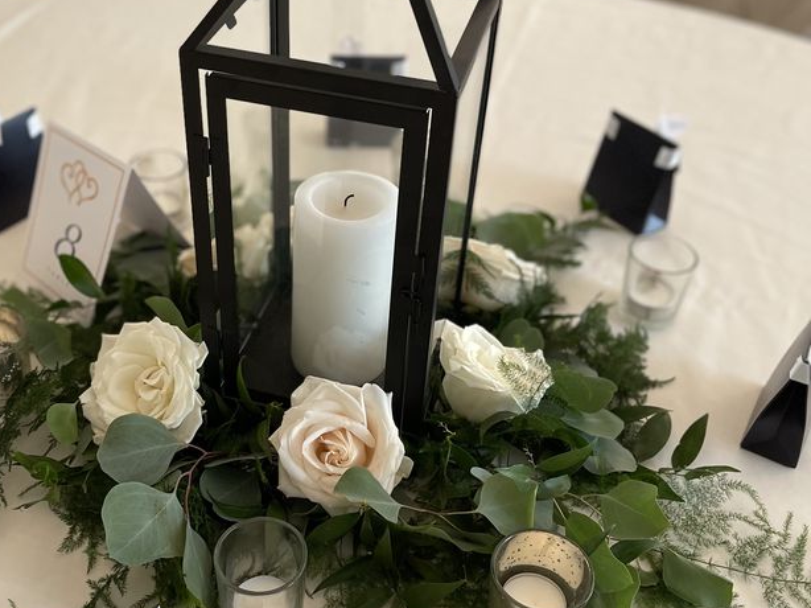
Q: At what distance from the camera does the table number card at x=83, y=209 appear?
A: ~120.9 cm
